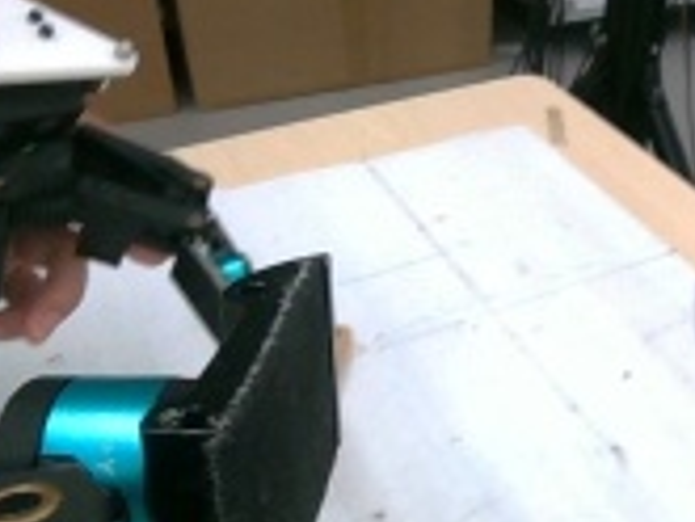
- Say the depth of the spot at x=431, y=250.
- 57.8 cm
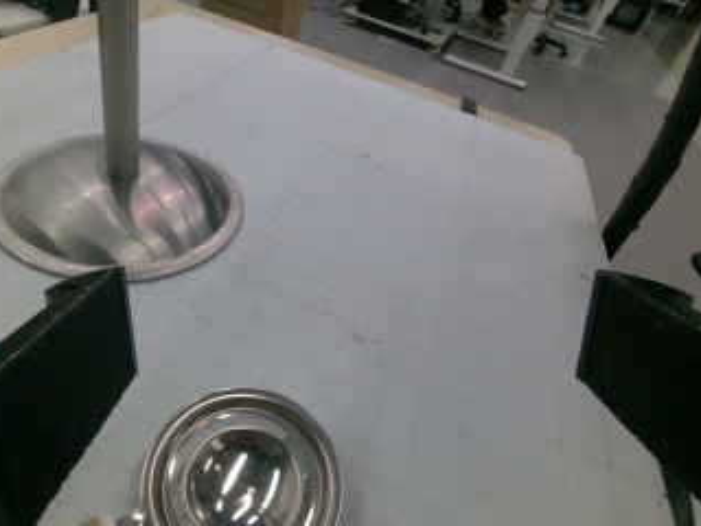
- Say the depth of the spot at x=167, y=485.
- 16.0 cm
